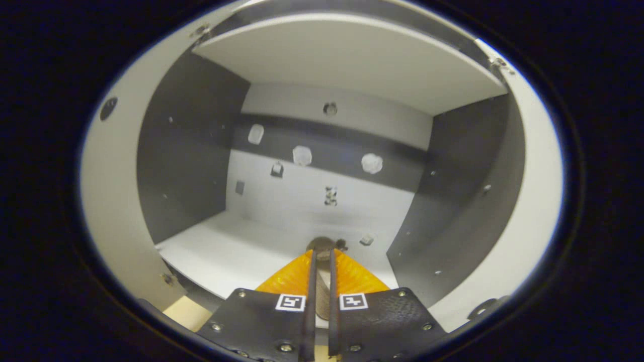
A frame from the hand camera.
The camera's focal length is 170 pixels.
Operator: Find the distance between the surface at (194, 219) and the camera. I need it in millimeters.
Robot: 303 mm, roughly.
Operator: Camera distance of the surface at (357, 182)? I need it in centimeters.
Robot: Roughly 36.3 cm from the viewpoint.
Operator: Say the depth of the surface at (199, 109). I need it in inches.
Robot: Roughly 8.8 in.
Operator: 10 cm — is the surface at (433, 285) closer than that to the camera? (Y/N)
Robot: N
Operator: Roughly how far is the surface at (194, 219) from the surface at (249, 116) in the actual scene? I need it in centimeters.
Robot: Best guess: 33.2 cm.
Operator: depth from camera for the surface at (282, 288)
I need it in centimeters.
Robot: 7.9 cm from the camera.
